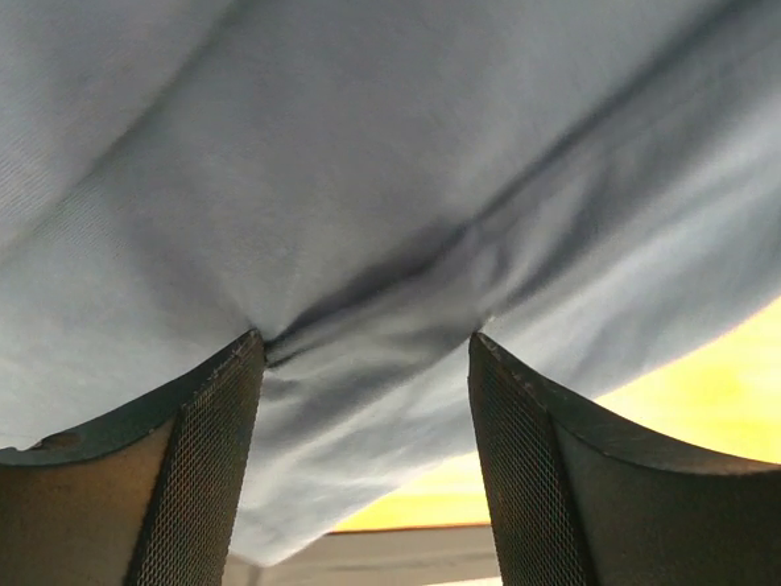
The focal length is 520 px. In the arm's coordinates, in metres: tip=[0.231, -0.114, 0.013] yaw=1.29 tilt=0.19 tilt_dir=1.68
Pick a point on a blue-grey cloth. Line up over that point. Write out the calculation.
Blue-grey cloth: at (366, 157)
Where the gripper would land: (363, 343)
Error right in the image ≈ 0.001 m
Error up in the image ≈ 0.059 m
Image right, in the arm's axes = (cos(yaw), sin(yaw)) = (cos(1.29), sin(1.29)) = (0.277, 0.961)
Image up, in the arm's axes = (-sin(yaw), cos(yaw)) = (-0.961, 0.277)
Move = error right × image right + error up × image up = 0.001 × (0.277, 0.961) + 0.059 × (-0.961, 0.277) = (-0.056, 0.017) m
New position = tip + move = (0.231, -0.114) + (-0.056, 0.017) = (0.175, -0.097) m
Distance to move = √((-0.056)² + 0.017²) = 0.059 m
Lined up already (within 0.02 m)? 0.059 ≥ 0.02, so no
